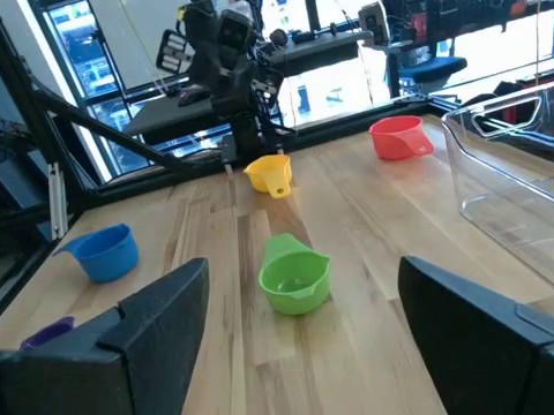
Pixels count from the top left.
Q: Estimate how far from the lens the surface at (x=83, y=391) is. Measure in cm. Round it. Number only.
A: 5
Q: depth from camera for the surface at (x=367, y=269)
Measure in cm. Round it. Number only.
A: 38
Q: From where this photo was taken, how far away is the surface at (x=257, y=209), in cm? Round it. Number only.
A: 56
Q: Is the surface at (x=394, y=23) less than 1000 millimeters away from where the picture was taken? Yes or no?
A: no
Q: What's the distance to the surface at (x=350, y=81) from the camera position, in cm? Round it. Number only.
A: 119
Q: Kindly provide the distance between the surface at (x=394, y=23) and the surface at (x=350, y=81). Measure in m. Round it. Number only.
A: 1.76
